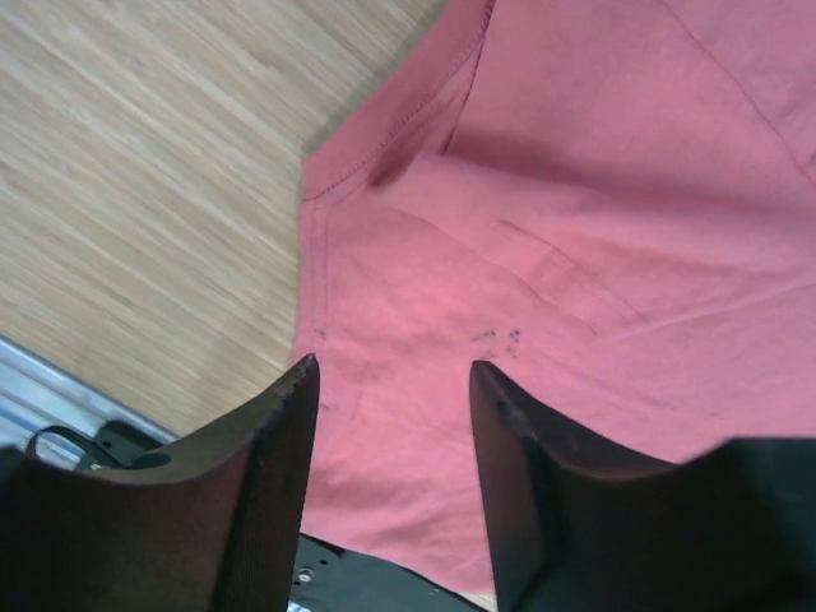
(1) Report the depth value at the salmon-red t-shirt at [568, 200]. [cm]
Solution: 23.7 cm
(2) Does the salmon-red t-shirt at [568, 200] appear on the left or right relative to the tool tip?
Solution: right
